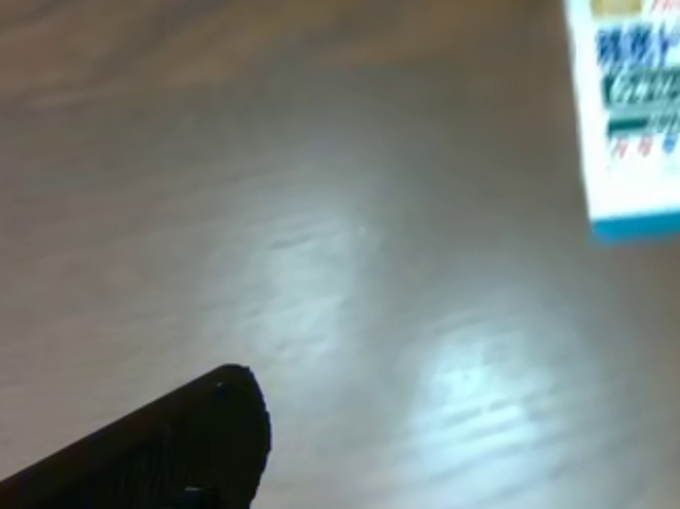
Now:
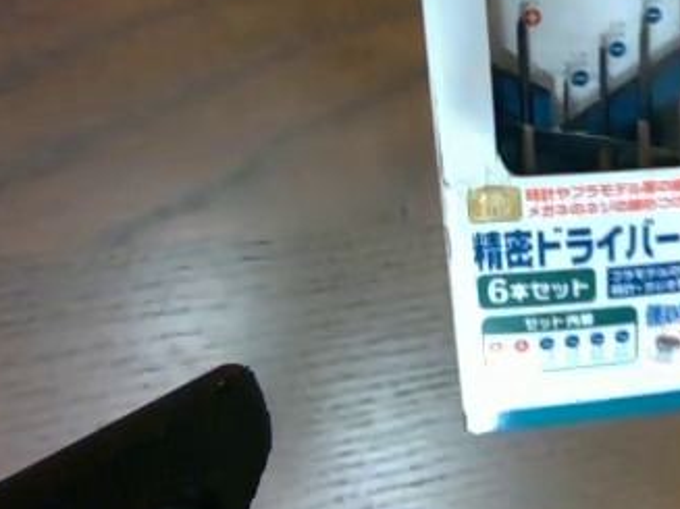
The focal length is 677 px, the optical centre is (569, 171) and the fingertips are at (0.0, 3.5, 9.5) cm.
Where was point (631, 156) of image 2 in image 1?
out of view
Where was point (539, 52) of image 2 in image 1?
out of view
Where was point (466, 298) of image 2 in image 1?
[590, 99]
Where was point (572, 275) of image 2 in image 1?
out of view
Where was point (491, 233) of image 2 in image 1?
[613, 29]
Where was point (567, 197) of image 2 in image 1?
out of view
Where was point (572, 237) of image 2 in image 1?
out of view
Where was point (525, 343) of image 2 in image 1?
[647, 146]
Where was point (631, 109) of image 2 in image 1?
out of view
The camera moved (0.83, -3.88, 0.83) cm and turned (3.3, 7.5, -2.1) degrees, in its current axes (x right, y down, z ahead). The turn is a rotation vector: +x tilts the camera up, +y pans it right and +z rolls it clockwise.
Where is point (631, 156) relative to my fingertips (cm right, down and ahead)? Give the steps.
In image 1: out of view, so can't triangulate
Estimated depth ~ 16.0 cm
Right of the camera = (x - centre x) * depth / focal length = (631 - 569) * 16.0 / 677 = 1.5 cm
Down from the camera = (y - centre y) * depth / focal length = (156 - 171) * 16.0 / 677 = -0.4 cm
Offset = (right, down, depth) - fingertips = (1.5, -0.4, 16.0) - (0.0, 3.5, 9.5) = (1.5, -3.9, 6.5) cm
Between the fingers? no
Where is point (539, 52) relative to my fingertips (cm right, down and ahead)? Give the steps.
In image 1: out of view, so can't triangulate
Estimated depth ~ 16.1 cm
Right of the camera = (x - centre x) * depth / focal length = (539 - 569) * 16.1 / 677 = -0.7 cm
Down from the camera = (y - centre y) * depth / focal length = (52 - 171) * 16.1 / 677 = -2.8 cm
Offset = (right, down, depth) - fingertips = (-0.7, -2.8, 16.1) - (0.0, 3.5, 9.5) = (-0.7, -6.3, 6.6) cm
Between the fingers? no
